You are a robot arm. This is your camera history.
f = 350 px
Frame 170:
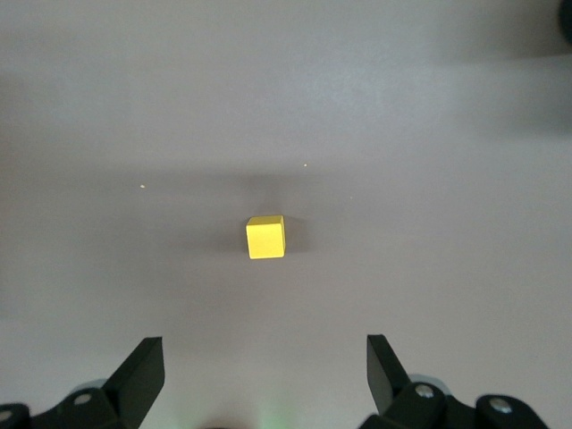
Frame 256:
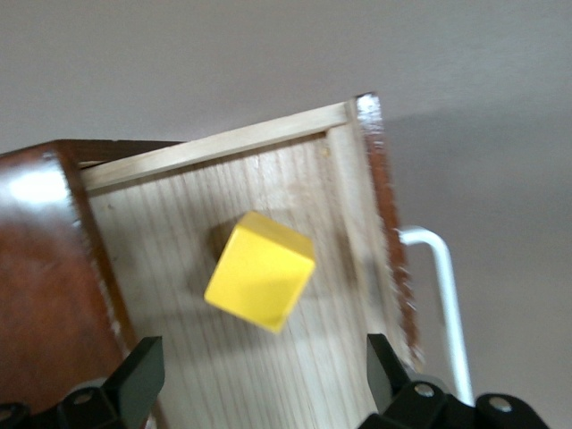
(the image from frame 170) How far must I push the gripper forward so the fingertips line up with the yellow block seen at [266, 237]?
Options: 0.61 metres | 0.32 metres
0.32 metres
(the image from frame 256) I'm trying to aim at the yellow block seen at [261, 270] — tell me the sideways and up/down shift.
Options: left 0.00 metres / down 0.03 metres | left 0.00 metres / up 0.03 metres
left 0.00 metres / up 0.03 metres
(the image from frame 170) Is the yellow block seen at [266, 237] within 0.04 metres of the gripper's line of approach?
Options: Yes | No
Yes
